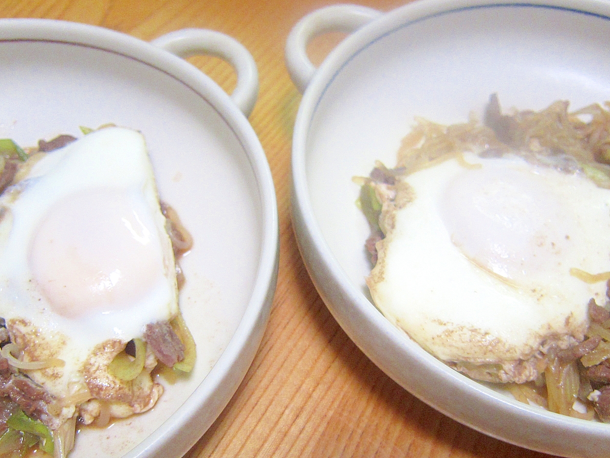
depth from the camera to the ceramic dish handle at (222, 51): 9.0 inches
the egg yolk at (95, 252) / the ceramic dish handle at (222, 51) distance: 3.3 inches
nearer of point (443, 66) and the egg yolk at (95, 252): the egg yolk at (95, 252)
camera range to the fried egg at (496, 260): 8.1 inches
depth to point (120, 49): 8.9 inches
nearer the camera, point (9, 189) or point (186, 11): point (9, 189)
